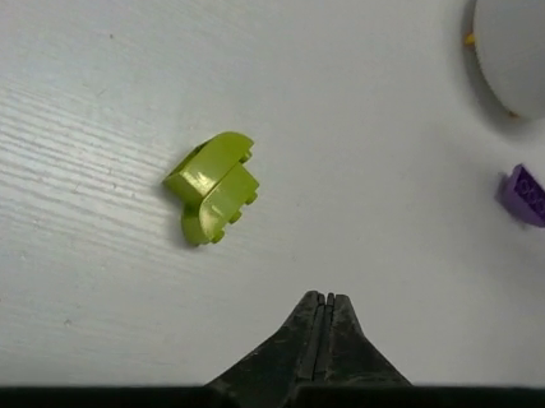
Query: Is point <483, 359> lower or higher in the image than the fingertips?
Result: lower
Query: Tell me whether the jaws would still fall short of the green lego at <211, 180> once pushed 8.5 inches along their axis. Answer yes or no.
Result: no
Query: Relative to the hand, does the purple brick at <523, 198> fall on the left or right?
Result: right
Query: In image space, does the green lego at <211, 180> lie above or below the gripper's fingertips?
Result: above
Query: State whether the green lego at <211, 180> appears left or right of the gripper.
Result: left
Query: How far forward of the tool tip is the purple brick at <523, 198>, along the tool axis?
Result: roughly 10.1 inches
